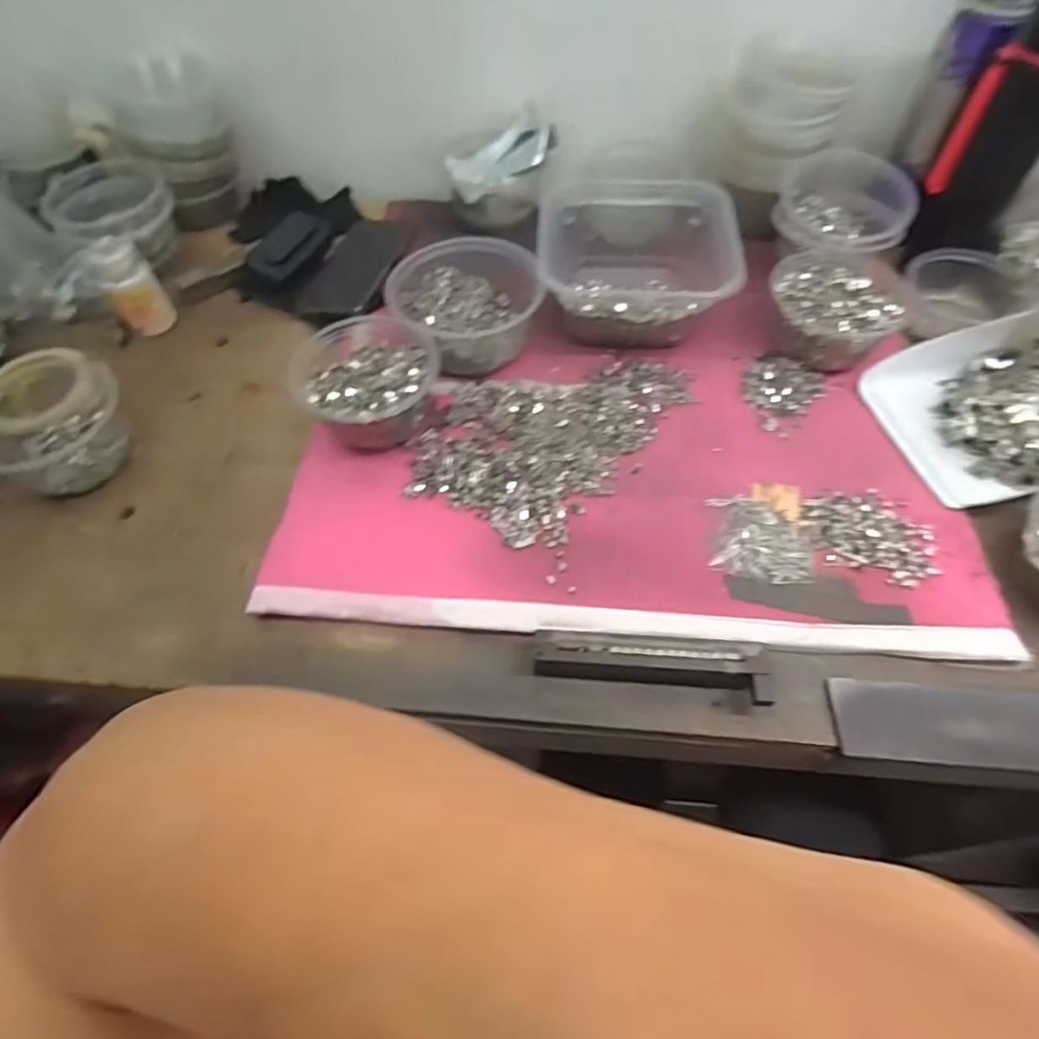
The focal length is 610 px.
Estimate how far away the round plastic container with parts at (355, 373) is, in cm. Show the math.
Edge pixels: (289, 375), (439, 375)
Actual size ≈ 12.5 cm
Size in pixels = 439 - 289 = 150 px
Distance = focal length · actual size / size in pixels = 610 · 12.5 / 150 = 50.8 cm
